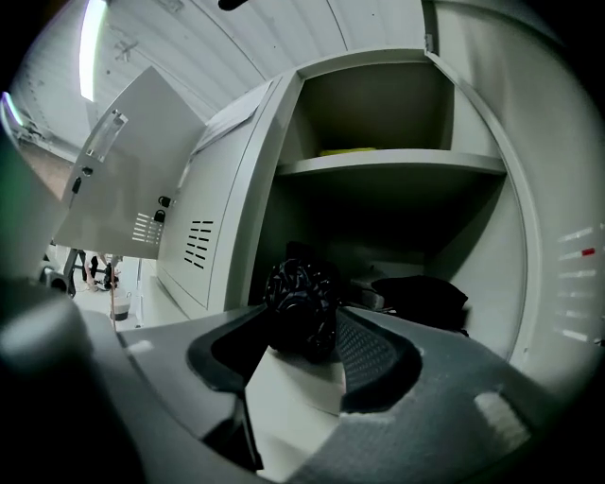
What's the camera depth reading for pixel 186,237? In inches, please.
7
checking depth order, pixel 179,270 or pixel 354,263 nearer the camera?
pixel 179,270
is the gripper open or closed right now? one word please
open
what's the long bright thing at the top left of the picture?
it's a ceiling light.
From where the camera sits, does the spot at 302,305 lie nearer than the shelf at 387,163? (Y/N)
Y
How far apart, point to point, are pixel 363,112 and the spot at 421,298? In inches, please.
14
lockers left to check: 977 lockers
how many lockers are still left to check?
977 lockers
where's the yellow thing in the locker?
on the upper shelf
